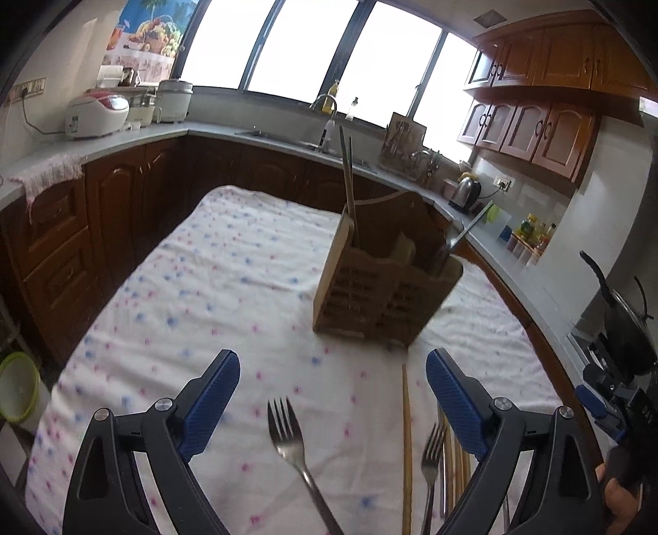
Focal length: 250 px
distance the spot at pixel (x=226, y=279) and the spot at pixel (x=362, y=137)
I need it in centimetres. About 168.7 centimetres
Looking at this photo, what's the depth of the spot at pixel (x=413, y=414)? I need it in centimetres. About 24.7 centimetres
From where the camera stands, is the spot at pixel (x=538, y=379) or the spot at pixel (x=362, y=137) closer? The spot at pixel (x=538, y=379)
